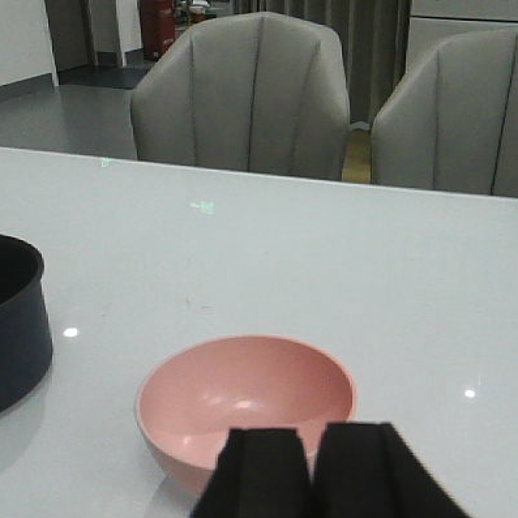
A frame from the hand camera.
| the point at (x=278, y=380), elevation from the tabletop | 30 millimetres. |
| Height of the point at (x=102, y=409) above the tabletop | 0 millimetres. |
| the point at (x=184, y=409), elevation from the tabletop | 34 millimetres. |
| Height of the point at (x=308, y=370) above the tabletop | 40 millimetres. |
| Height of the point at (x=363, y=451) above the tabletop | 224 millimetres. |
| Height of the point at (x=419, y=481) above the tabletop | 228 millimetres. |
